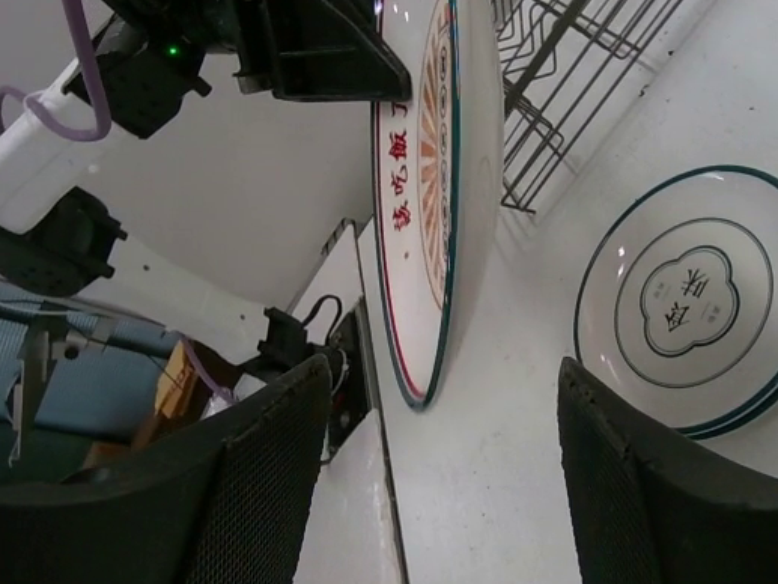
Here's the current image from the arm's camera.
> Could you work out how far sideways the hand has to go to line up with the white plate at (703, 295)? Roughly is fine.
That's 16 centimetres to the right.
> how much further does the gripper need to advance to be level with the white plate at (703, 295)
Roughly is fine.
Looks like 17 centimetres.
